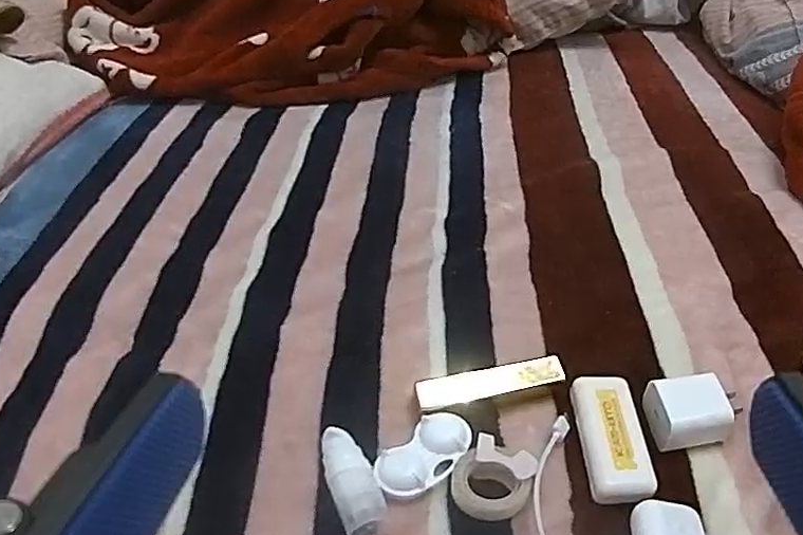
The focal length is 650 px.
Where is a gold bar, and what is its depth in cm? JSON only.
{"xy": [489, 380], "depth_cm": 37.0}
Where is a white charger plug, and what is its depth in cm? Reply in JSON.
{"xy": [685, 411], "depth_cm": 34.4}
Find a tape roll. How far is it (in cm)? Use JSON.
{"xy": [489, 489], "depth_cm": 32.2}
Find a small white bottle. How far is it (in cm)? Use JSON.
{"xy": [355, 483], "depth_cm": 30.1}
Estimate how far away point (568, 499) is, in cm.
31.7
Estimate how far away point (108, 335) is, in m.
0.38
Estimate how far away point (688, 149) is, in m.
0.66
